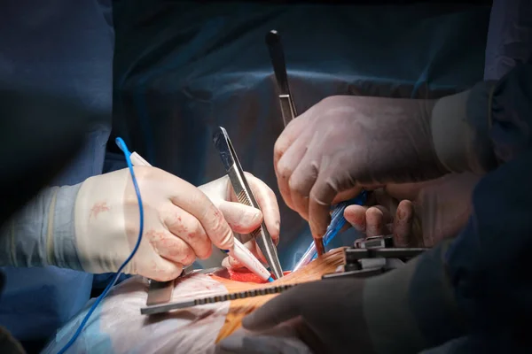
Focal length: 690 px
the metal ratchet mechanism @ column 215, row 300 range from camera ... 57.4 centimetres.
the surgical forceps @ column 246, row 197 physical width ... 1.7 centimetres.
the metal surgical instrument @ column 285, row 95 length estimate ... 22.3 centimetres.
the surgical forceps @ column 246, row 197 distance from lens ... 70.9 centimetres.
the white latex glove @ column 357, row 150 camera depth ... 59.6 centimetres.
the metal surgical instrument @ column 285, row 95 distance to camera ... 68.1 centimetres.
